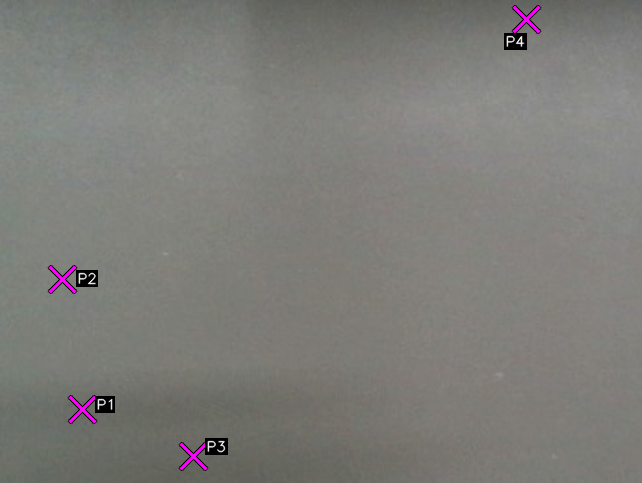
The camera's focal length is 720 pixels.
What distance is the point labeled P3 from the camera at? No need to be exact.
The point labeled P3 sits about 24 inches away.
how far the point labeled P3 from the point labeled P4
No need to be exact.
Roughly 18 inches.
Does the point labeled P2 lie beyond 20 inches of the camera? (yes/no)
Yes
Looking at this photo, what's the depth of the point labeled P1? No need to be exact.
Close to 25 inches.
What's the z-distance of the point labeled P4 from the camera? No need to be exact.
Depth: 22 inches.
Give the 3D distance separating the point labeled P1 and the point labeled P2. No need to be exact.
Roughly 4 inches.
